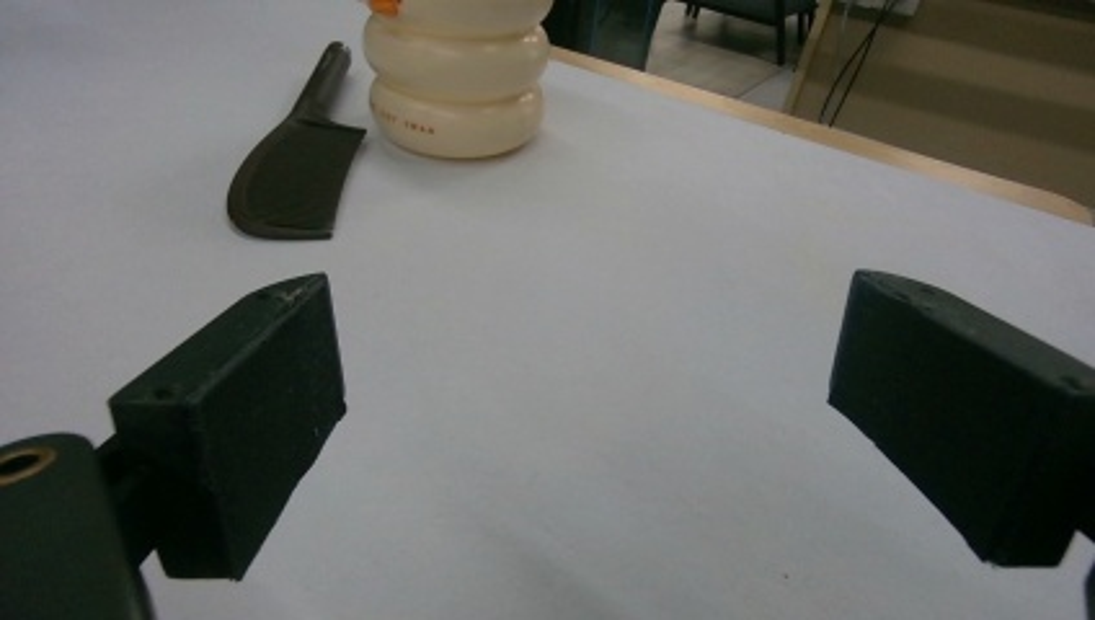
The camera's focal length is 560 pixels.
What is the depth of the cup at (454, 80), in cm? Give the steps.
Real size ~ 8.9 cm
Opposite edges: (375, 80), (541, 80)
Size in pixels = 541 - 375 = 166 px
Depth = focal length * real size / size in pixels = 560 * 8.9 / 166 = 30.0 cm
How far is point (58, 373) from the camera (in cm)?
18.1
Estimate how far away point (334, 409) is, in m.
0.093
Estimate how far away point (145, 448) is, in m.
0.061
